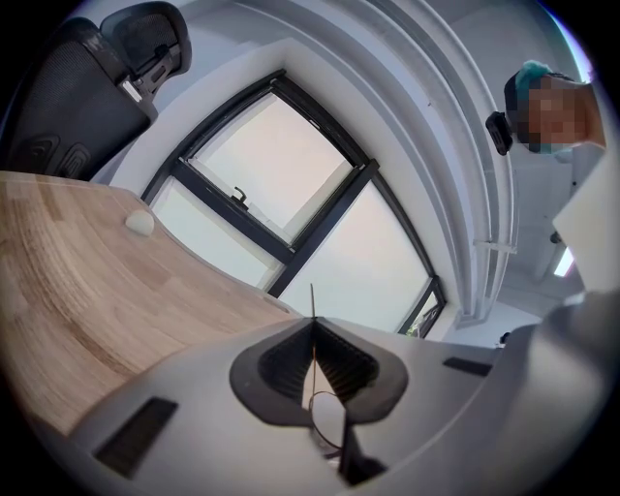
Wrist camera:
Q: Distance from the point at (331, 305) to the point at (314, 171) (centimeters)? Return JSON.
A: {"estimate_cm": 94.8}
Q: What's the camera depth reading for the point at (393, 136) (centimeters)? Return JSON.
A: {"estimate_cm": 62.1}
Q: Which one is farther, camera-wise: the point at (365, 252) or the point at (314, 171)? Return JSON.
A: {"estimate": "point at (365, 252)"}
Q: What is the depth value of the point at (418, 263) (centimeters)? Return JSON.
A: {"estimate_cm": 139.7}
